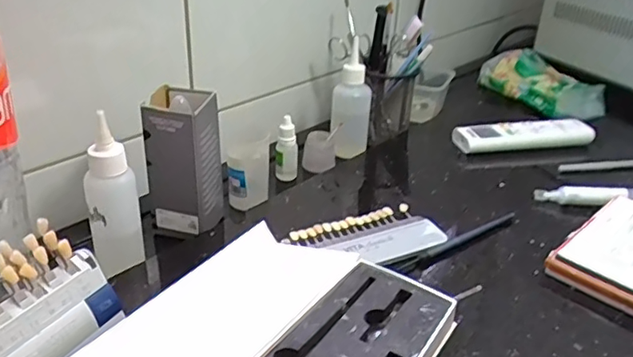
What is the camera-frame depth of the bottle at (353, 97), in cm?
67.0
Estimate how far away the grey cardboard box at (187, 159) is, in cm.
53.1
